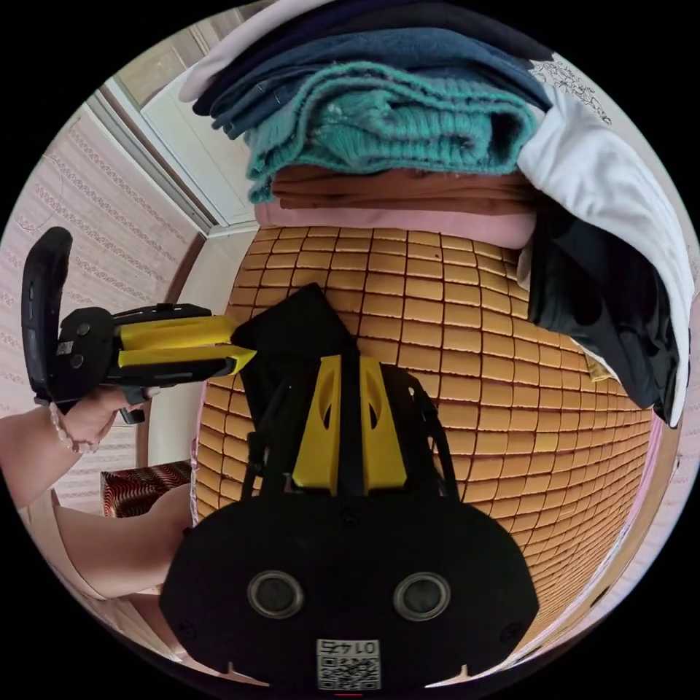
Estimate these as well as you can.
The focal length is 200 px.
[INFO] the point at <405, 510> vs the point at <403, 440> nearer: the point at <405, 510>
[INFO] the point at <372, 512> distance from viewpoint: 0.045 metres
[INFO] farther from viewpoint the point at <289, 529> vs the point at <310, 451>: the point at <310, 451>
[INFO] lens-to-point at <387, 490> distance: 0.057 metres
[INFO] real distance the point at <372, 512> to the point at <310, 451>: 0.031 metres
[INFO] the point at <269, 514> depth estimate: 0.043 metres
